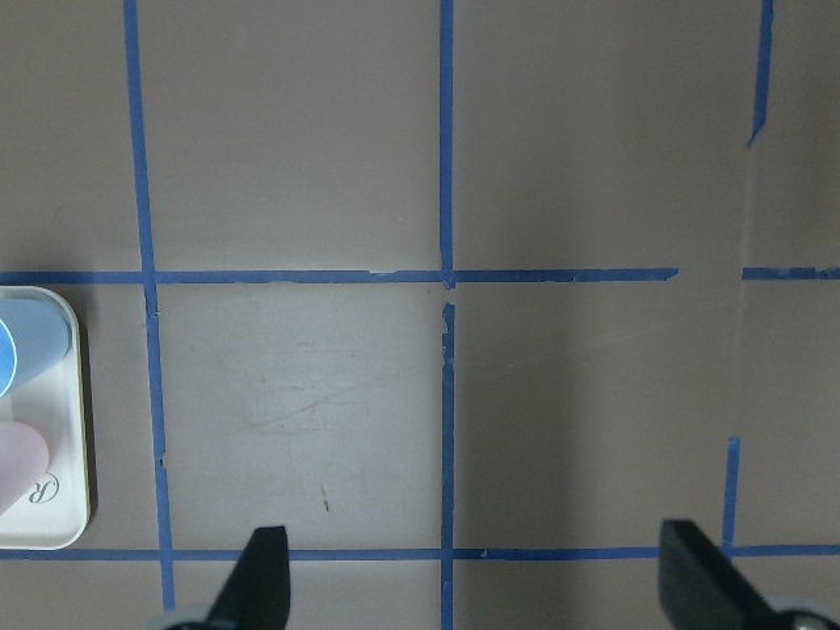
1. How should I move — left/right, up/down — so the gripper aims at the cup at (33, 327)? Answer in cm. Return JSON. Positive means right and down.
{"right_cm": -30.1, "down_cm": -1.8}
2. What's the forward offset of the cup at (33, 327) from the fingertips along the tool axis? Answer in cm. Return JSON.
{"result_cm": 28.7}
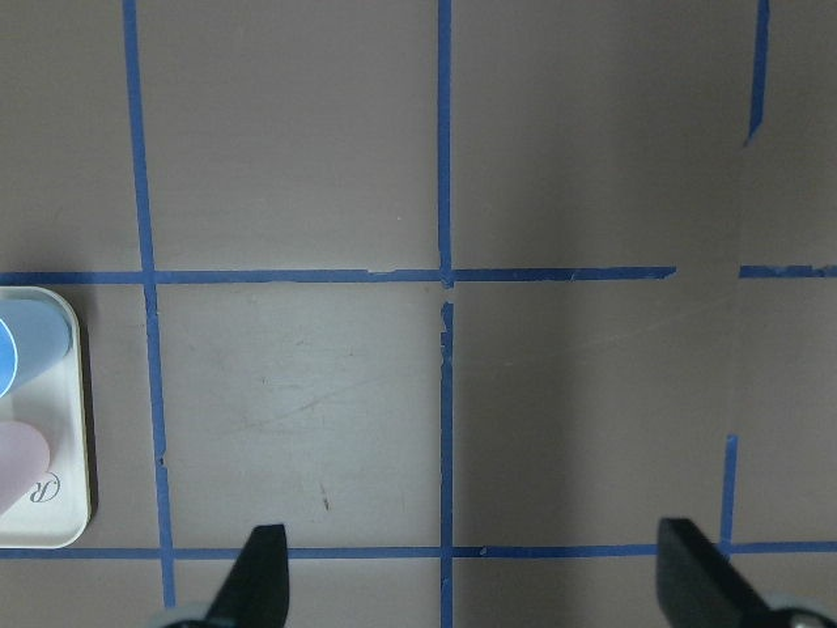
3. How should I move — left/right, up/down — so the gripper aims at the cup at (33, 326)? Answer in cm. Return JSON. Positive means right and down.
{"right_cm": -30.1, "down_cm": -1.8}
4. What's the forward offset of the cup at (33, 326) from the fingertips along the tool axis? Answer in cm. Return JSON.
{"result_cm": 28.7}
